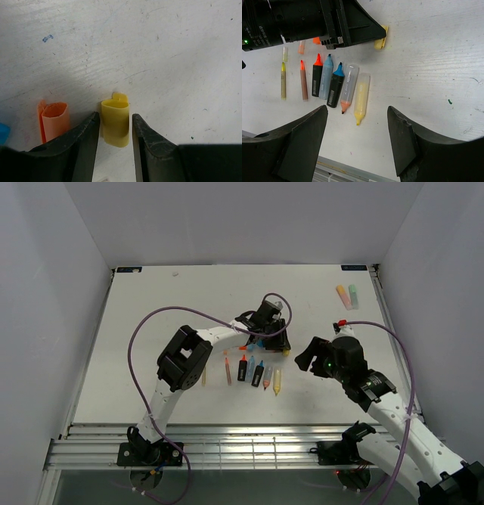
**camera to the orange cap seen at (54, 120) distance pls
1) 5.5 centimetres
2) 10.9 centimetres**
2

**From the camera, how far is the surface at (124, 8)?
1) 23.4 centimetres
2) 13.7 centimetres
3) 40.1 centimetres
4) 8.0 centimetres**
2

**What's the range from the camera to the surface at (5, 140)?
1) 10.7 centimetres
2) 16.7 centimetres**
1

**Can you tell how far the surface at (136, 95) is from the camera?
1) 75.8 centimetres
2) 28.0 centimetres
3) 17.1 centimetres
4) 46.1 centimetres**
3

